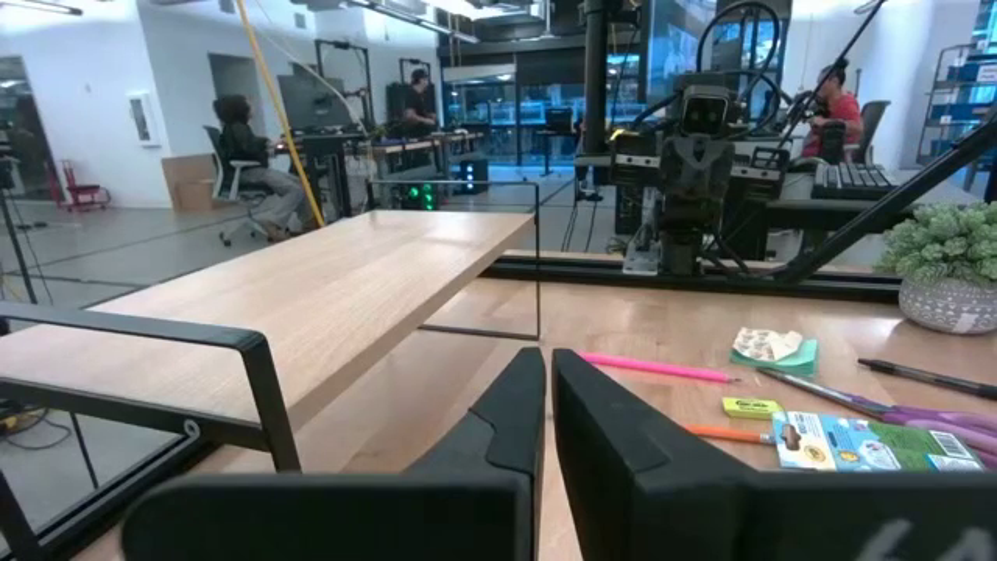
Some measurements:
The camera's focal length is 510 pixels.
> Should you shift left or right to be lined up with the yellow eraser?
Right.
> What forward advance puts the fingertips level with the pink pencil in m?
0.333 meters.
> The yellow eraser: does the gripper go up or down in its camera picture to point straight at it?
Down.
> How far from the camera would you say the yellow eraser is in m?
0.426 meters.
